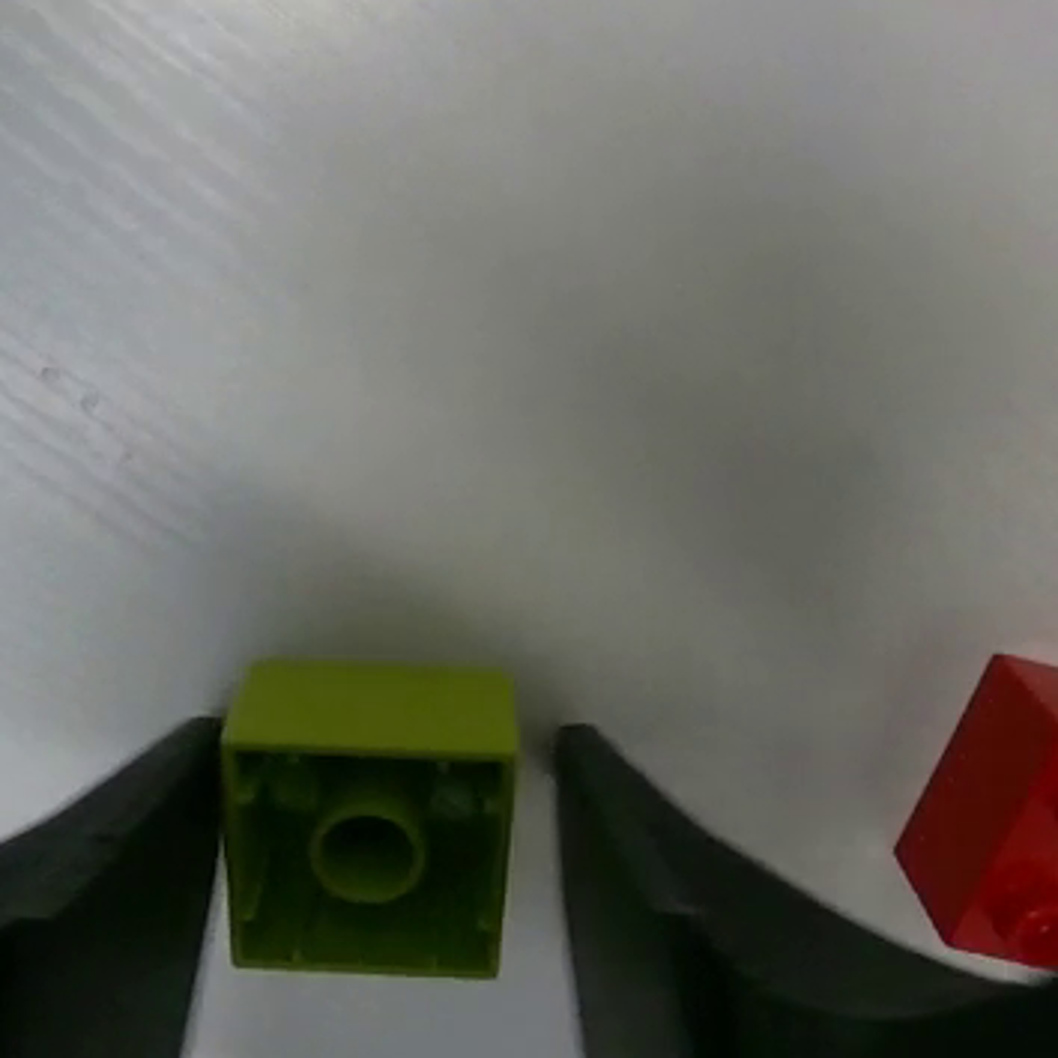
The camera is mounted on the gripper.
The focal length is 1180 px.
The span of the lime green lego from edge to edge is 3.2 centimetres.
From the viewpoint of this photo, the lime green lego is 13.6 centimetres away.
